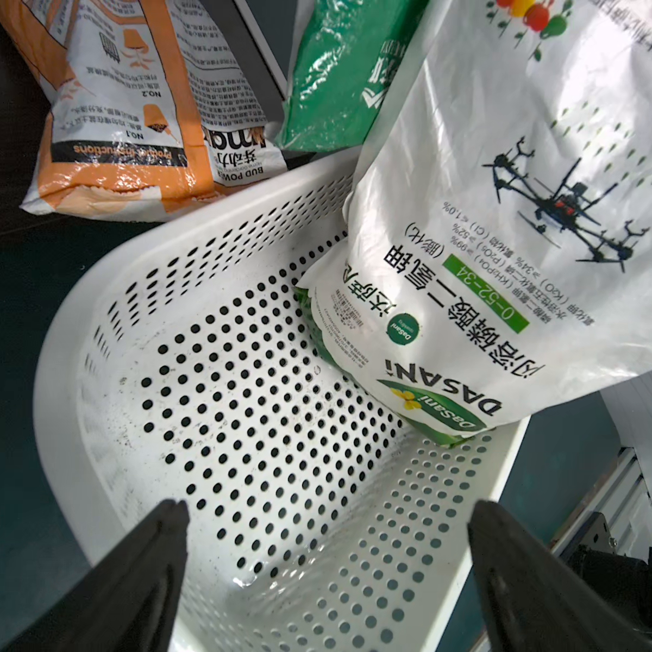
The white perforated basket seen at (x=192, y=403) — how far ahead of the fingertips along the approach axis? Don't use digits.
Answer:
one hundred eighteen millimetres
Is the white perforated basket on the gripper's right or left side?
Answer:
left
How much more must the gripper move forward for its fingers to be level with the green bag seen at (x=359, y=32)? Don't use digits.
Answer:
one hundred twenty-seven millimetres
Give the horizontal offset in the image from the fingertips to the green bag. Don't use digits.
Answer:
right by thirteen millimetres
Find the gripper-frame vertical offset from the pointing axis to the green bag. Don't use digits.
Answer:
up by one hundred eighteen millimetres
